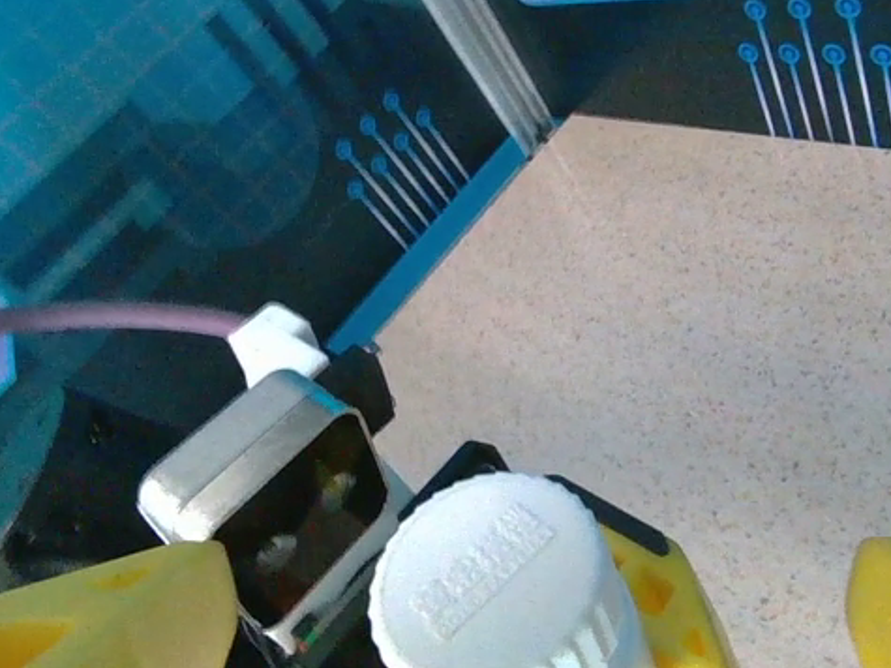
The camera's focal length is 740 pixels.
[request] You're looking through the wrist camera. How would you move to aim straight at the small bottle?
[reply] 0cm left and 2cm down, roughly.
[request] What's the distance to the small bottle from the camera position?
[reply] Estimated at 11cm.
